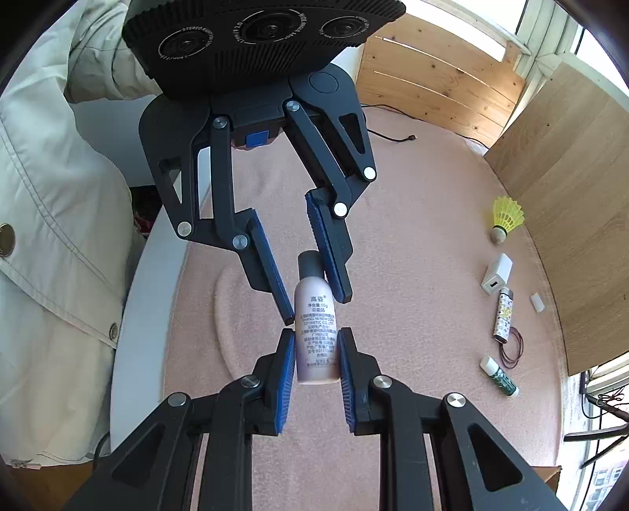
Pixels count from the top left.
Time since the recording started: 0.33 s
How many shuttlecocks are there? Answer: There is one shuttlecock.
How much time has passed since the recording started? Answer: 0.33 s
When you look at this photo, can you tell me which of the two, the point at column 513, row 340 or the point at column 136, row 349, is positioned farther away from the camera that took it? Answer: the point at column 513, row 340
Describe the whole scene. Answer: Black gripper jaws with blue pads are seen from above over a pink cloth-like surface, where a second gripper is also holding a small pale bottle with a grey cap. Several small items lie to the right, including a shuttlecock, a white block and small tubes or bottles. A person in a light-coloured jacket is at the left, and wooden panels stand at the back and right.
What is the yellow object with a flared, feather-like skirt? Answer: A badminton shuttlecock
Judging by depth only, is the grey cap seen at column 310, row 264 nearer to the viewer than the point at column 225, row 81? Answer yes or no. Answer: no
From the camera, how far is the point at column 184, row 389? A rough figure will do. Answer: ~7 in
